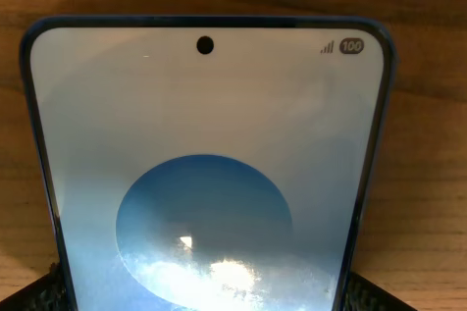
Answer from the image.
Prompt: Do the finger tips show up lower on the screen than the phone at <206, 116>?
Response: yes

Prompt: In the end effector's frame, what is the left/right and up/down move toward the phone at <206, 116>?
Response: right 0.2 cm and up 5.4 cm

